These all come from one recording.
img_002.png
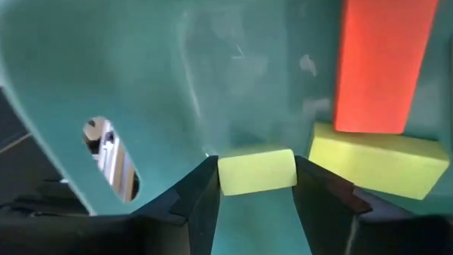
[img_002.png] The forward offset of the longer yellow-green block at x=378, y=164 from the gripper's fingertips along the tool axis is 0.5 in.
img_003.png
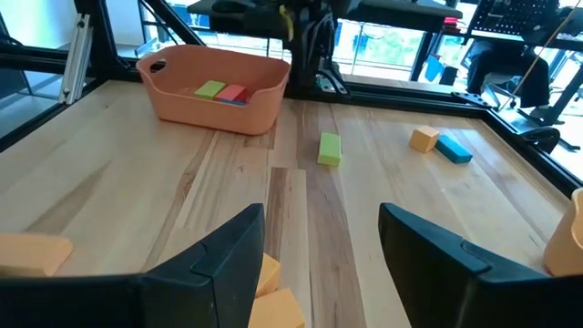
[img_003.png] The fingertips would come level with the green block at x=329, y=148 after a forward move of 11.5 in.
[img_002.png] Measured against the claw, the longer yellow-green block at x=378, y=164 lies right.
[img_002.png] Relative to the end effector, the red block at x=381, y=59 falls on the right.
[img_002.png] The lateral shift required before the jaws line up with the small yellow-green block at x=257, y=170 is 0.1 in to the left.
